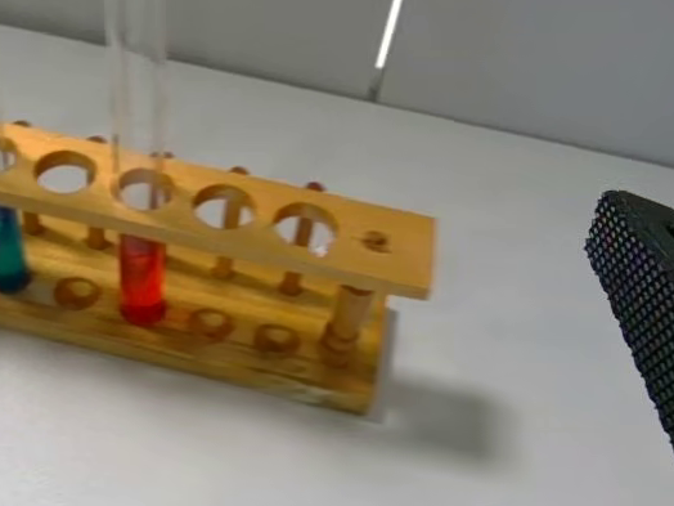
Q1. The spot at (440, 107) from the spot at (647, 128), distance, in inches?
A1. I'd say 4.5 inches.

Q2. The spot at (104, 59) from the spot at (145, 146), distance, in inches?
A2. I'd say 9.6 inches.

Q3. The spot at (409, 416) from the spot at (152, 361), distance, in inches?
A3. I'd say 4.3 inches.

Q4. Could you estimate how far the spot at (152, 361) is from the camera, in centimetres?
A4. About 34.4 centimetres.

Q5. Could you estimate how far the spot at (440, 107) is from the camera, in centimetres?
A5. The depth is 50.3 centimetres.

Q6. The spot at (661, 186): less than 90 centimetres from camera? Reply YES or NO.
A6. YES.

